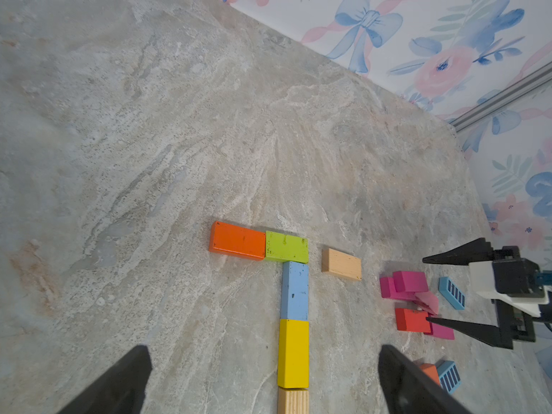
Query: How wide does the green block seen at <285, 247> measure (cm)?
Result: Roughly 2.9 centimetres.
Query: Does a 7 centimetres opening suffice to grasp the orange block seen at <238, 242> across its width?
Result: Yes.
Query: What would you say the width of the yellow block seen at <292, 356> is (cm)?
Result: Roughly 3.3 centimetres.
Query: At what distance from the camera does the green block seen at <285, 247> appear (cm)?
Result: Roughly 28.3 centimetres.
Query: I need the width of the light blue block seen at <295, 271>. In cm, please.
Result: Roughly 3.0 centimetres.
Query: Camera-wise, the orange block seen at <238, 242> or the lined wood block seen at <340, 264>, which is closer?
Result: The orange block.
